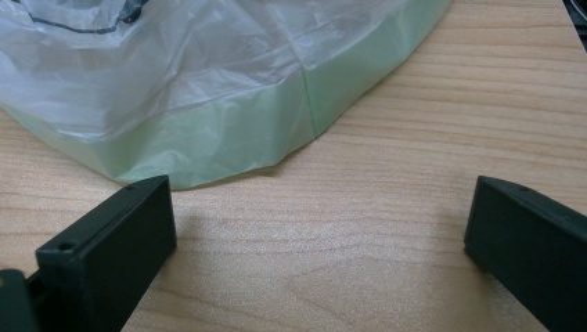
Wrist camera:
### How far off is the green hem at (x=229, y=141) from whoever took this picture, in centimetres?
About 10.8 cm.

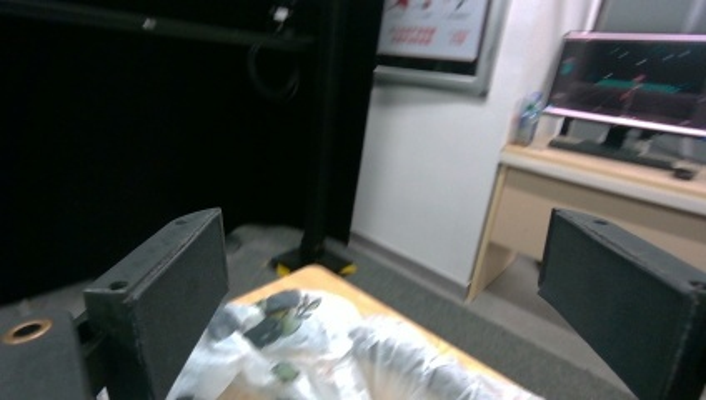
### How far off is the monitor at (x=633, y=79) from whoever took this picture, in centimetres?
About 144.6 cm.

